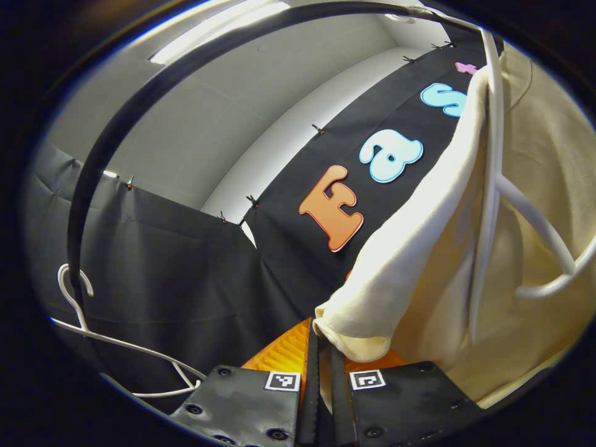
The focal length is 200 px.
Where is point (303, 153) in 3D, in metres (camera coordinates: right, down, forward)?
(0.023, -0.404, 0.956)

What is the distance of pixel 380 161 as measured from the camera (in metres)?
0.649

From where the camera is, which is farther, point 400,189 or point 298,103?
point 298,103

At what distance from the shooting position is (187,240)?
699mm

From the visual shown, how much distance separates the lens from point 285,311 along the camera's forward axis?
69.1 cm

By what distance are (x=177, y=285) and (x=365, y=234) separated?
654mm

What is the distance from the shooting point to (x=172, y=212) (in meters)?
0.752

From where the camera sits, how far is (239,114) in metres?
1.471

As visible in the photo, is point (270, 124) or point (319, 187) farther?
point (270, 124)

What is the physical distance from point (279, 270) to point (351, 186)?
0.506m

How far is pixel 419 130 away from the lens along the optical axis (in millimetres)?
559

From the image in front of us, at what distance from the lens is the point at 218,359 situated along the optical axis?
0.389m

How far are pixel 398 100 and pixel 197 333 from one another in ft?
4.061

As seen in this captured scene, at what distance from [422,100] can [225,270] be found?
3.700 feet

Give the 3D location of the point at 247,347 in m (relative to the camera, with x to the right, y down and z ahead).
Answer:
(-0.169, 0.424, 0.482)

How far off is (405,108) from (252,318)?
3.602 ft

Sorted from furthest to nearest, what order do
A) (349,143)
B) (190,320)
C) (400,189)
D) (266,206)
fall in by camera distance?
(266,206) → (349,143) → (400,189) → (190,320)

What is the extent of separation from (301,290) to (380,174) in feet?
1.961

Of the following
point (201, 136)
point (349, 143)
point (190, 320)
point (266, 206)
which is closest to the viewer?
point (190, 320)

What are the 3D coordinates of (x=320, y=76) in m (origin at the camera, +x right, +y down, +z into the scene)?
(0.164, -1.692, 1.476)

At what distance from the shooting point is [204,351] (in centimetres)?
38.8

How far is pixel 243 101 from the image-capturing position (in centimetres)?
137.1

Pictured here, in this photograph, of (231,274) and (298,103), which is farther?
(298,103)
